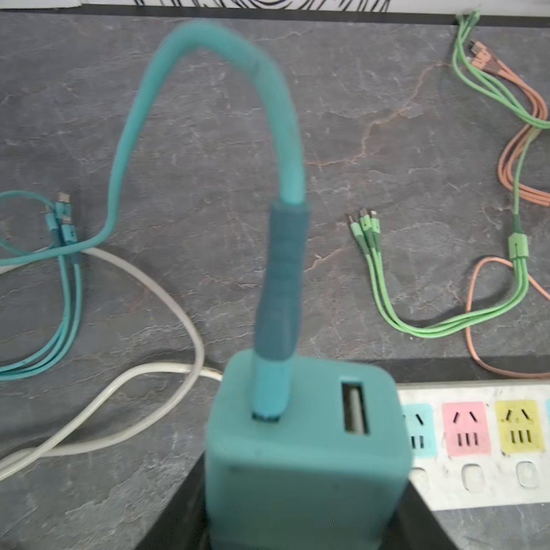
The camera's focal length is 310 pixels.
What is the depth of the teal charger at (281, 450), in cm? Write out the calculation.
Physical size ≈ 3.9 cm
Opposite edges: (206, 450), (410, 450)
Size in pixels = 410 − 206 = 204 px
Distance from the camera = focal length × physical size / size in pixels = 310 × 3.9 / 204 = 5.9 cm
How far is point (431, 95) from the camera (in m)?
0.338
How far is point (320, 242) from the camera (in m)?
0.287
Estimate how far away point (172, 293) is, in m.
0.266
